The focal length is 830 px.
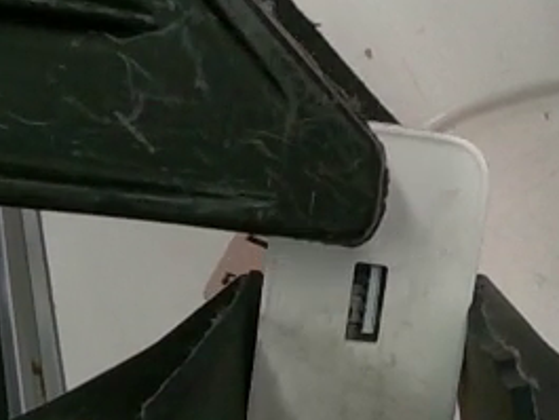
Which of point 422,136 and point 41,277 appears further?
point 41,277

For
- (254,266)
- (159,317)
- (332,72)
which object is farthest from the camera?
(159,317)

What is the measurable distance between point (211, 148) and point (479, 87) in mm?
298

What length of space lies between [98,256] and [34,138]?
35.9 cm

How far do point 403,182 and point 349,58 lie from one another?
316 millimetres

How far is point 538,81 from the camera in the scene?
0.358 m

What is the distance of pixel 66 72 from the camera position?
0.337ft

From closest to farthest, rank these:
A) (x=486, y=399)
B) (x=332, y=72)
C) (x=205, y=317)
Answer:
(x=486, y=399), (x=205, y=317), (x=332, y=72)

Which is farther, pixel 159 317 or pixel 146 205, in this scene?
pixel 159 317

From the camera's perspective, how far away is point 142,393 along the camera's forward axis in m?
0.093

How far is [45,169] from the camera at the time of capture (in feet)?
0.341

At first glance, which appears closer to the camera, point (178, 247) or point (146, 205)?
point (146, 205)

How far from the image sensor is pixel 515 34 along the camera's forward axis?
0.380m

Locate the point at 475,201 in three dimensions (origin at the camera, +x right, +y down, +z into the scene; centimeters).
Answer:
(2.9, -0.1, 12.0)

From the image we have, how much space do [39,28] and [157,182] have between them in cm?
2.3

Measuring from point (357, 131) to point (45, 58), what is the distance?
0.038 m

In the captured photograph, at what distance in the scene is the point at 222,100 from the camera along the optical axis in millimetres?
101

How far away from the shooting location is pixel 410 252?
12.2 centimetres

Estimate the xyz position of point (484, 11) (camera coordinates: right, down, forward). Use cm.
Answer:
(10.0, -9.8, 39.6)

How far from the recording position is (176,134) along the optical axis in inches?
4.00

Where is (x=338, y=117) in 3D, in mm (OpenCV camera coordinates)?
(7, -11, 99)

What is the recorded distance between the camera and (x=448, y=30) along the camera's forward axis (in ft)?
1.320
